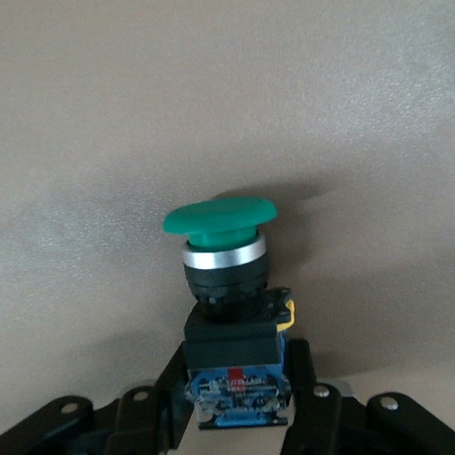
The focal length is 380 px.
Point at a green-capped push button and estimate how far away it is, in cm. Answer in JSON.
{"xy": [217, 225], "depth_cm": 11.9}
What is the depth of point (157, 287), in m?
0.16
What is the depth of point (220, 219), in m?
0.12
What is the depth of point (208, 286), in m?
0.12
